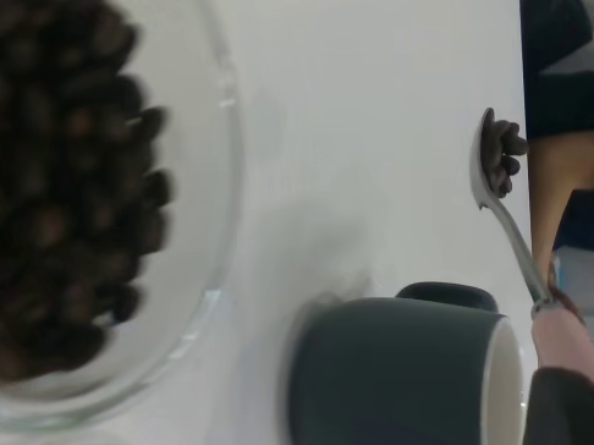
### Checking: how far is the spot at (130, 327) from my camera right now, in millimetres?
The depth of the spot at (130, 327) is 137 mm.

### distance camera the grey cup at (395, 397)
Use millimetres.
Seen from the camera, the grey cup at (395, 397) lies at a depth of 303 mm.

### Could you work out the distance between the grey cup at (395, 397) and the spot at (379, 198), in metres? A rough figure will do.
The 3D distance between the grey cup at (395, 397) and the spot at (379, 198) comes to 0.17 m.

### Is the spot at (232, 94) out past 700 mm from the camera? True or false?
false

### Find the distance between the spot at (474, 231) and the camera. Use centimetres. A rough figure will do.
From the lens, the spot at (474, 231) is about 64 cm away.

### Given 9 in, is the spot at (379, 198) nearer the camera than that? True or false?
false

